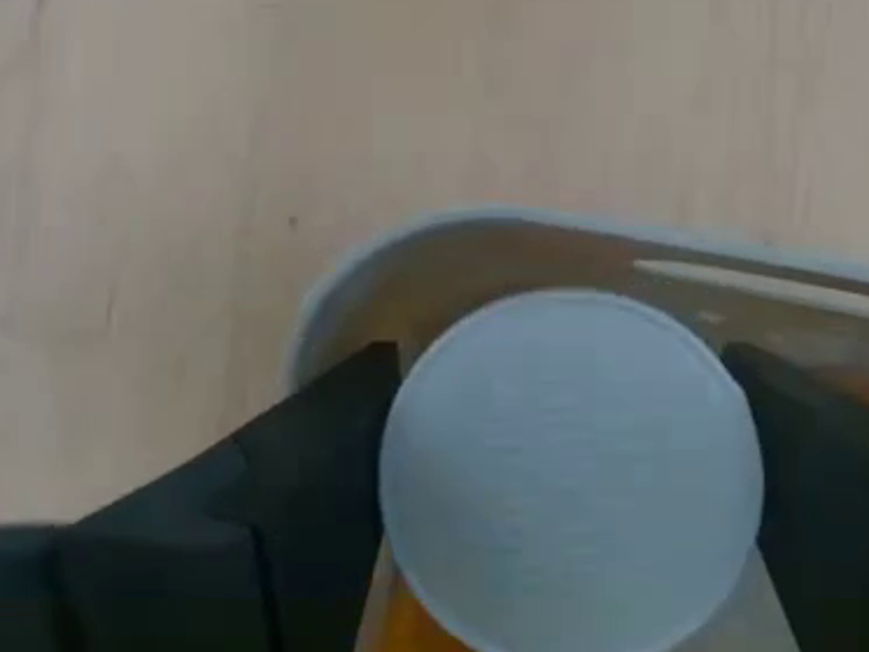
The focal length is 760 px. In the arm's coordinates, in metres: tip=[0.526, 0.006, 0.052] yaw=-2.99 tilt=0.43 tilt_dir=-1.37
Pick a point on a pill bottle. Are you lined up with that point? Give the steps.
Pill bottle: pixel (571, 480)
Going straight down, the gripper lands at: (556, 396)
Offset right in the picture ~ 0.001 m
Offset up in the picture ~ -0.006 m
Picture right, in the arm's axes = (cos(yaw), sin(yaw)) = (cos(-2.99), sin(-2.99)) = (-0.989, -0.151)
Picture up, in the arm's axes = (-sin(yaw), cos(yaw)) = (0.151, -0.989)
Move = offset right * picture right + offset up * picture up = 0.001 * (-0.989, -0.151) + (-0.006) * (0.151, -0.989) = (-0.002, 0.006) m
Target = tip + move = (0.526, 0.006) + (-0.002, 0.006) = (0.524, 0.012) m
Length of the move = sqrt((-0.002)**2 + 0.006**2) = 0.006 m
Lined up (within 0.02 m)? 0.006 < 0.02, so yes
